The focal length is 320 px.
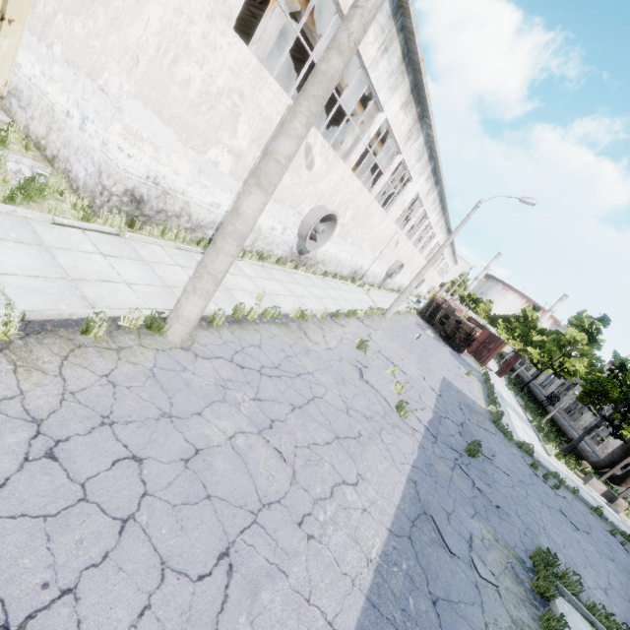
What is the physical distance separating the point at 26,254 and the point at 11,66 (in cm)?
899

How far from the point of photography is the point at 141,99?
23.3 ft

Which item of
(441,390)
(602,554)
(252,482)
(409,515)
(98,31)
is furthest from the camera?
(441,390)

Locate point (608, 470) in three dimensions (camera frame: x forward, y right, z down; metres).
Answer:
(16.39, 15.29, 8.07)

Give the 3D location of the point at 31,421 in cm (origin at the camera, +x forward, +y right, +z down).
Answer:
(330, -298, 112)

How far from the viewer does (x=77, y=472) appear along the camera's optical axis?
10.4 ft

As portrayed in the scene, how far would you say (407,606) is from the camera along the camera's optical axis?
4.20m

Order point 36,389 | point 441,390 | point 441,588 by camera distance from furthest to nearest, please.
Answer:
point 441,390 → point 441,588 → point 36,389

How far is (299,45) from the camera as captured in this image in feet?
63.3

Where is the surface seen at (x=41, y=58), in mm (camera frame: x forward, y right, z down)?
(8867, -7690, -7218)

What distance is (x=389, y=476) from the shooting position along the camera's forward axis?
20.9 ft

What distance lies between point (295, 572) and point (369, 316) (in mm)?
15146

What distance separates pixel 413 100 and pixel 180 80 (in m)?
11.6

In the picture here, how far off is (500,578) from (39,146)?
600 inches

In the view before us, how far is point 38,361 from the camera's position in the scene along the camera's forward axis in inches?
153

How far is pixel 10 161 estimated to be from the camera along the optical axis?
23.5 ft

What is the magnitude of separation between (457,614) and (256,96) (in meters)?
11.8

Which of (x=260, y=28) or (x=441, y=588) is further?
(x=260, y=28)

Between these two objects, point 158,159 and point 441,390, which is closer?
point 158,159

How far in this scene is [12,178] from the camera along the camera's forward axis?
6.62 metres

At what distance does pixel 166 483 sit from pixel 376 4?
257 inches

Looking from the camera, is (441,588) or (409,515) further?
(409,515)

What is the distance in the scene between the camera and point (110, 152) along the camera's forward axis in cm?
761
